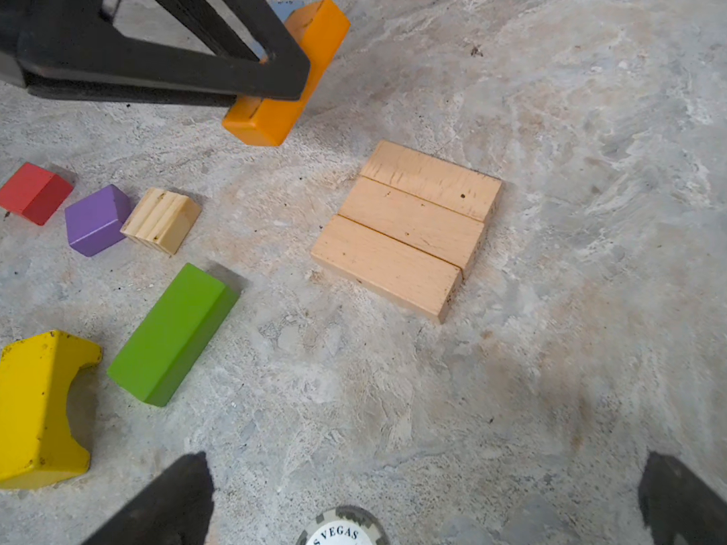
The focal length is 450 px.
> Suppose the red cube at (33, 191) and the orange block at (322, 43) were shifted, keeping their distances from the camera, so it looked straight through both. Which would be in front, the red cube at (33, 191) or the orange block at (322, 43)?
the orange block
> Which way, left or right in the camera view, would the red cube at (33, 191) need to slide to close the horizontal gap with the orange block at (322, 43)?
right
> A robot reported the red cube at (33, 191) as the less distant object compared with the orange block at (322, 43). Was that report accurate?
no
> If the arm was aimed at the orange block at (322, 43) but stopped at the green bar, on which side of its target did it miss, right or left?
left
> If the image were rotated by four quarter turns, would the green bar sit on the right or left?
left
